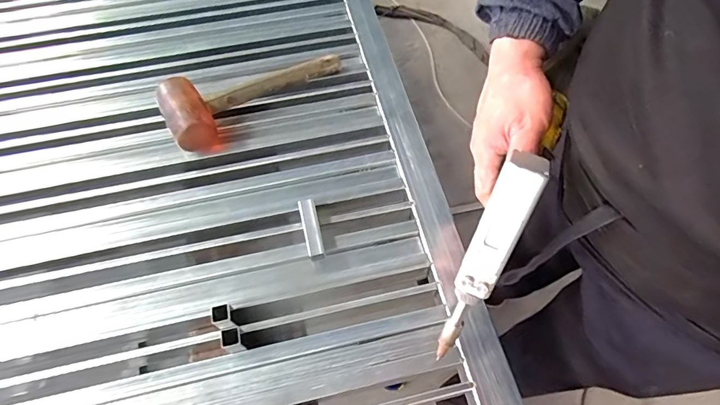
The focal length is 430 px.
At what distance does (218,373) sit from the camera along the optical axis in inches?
19.36

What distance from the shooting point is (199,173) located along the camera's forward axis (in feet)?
2.06

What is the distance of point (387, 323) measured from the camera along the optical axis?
1.688 feet

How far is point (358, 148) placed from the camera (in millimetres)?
653

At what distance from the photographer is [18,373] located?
0.50m

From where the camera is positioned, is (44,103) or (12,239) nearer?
(12,239)

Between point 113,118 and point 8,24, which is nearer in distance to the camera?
point 113,118

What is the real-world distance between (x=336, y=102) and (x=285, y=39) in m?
0.18

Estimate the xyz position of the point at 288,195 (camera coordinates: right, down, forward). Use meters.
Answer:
(-0.103, -0.011, 0.614)

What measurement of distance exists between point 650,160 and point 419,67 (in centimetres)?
176.8

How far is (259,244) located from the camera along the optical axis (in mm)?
597

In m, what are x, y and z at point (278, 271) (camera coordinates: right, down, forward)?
(-0.106, 0.089, 0.559)

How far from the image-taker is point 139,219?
60.1cm

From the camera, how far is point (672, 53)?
9.66 inches

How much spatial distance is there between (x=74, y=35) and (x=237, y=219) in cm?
53.4

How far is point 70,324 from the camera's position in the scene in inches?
20.78

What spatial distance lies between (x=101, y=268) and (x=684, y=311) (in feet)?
2.14

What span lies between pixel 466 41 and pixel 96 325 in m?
1.96

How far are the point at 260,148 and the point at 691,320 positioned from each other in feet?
1.82

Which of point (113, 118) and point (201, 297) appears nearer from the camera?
point (201, 297)

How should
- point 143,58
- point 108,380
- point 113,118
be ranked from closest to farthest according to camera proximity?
point 108,380 < point 113,118 < point 143,58

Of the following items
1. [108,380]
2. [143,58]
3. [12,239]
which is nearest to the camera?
[108,380]

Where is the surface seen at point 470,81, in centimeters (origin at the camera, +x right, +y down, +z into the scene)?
(47.7, -52.6, 185.5)
